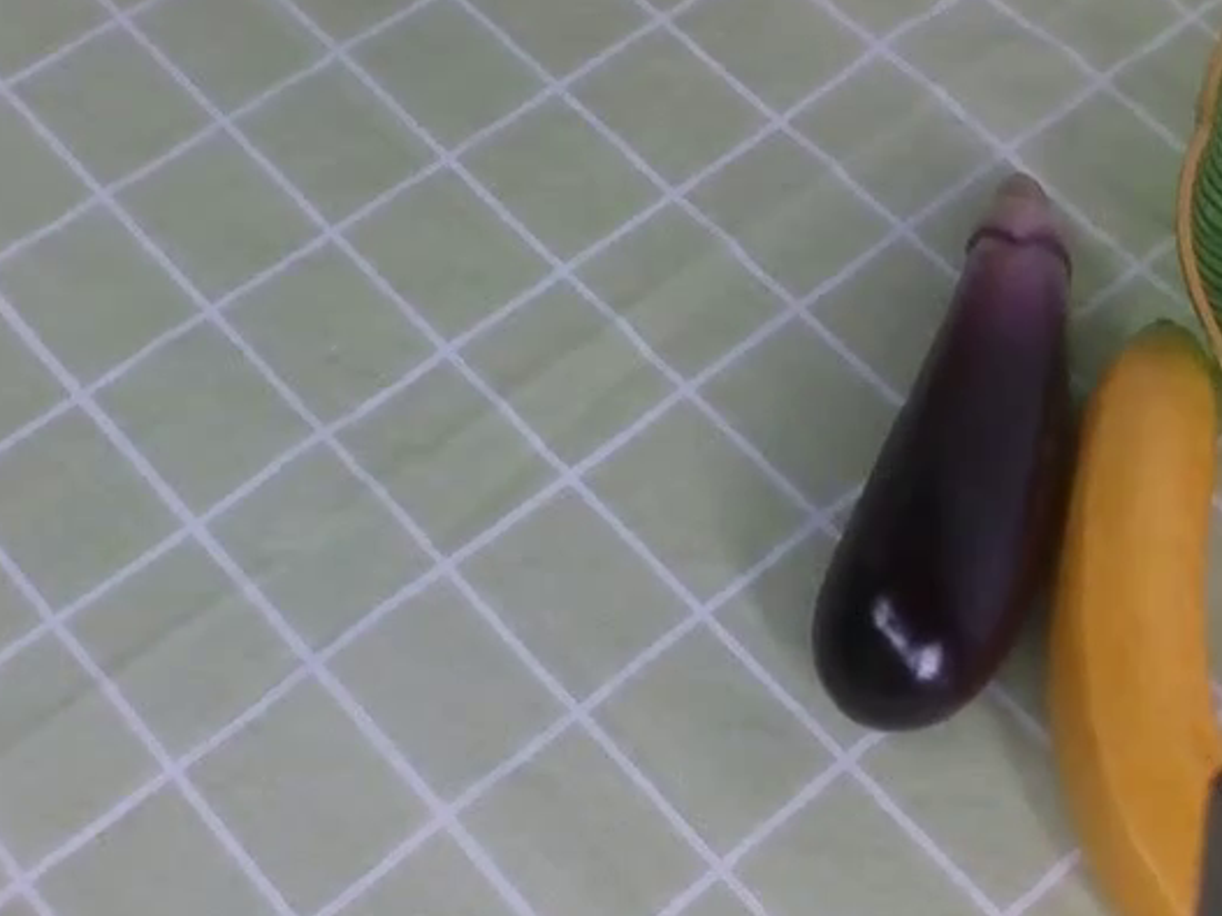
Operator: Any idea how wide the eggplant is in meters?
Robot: That'd be about 0.04 m.
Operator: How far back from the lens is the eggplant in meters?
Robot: It's about 0.47 m away.
